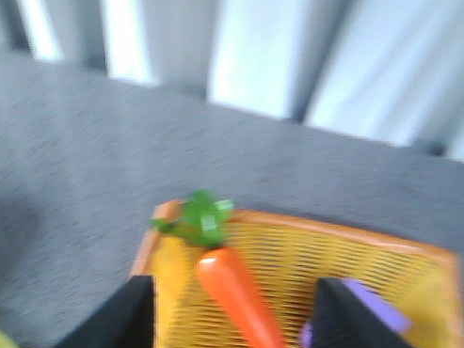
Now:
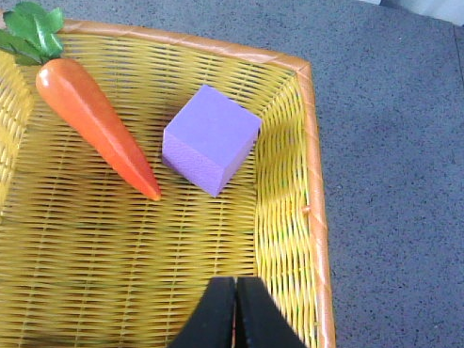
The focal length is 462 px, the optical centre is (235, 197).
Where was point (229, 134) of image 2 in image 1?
hidden
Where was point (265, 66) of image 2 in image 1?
[411, 256]
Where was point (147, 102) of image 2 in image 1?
[288, 278]
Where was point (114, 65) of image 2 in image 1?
[263, 247]
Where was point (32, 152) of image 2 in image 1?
[182, 327]
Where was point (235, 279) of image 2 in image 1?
on the gripper
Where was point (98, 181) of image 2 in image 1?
out of view
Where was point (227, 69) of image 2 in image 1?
[370, 255]
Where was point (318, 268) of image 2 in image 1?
out of view
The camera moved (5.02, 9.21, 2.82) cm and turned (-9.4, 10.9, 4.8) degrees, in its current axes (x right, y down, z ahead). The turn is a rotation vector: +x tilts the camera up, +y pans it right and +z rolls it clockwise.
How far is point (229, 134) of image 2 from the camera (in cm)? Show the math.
Same point in image 1: hidden, so can't triangulate
Estimated depth ≈ 37.7 cm
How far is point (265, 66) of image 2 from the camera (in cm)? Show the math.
Same point in image 1: (411, 256)
Lens distortion: small
Corrected for the turn = (411, 256) rotated by (9.4, -10.9, -4.8) degrees = (316, 168)
Shift in y = 168 − 66 = 102 px
Pixels from centre = 168 − 197 = -29 px
Depth = (focal length × move down − pixels from centre × move ahead) ÷ shift = (462 × 9.21 − (-29) × 2.82) ÷ 102 = (4255.02 − (-81.78)) ÷ 102 = 4336.8 ÷ 102 = 42.5 cm
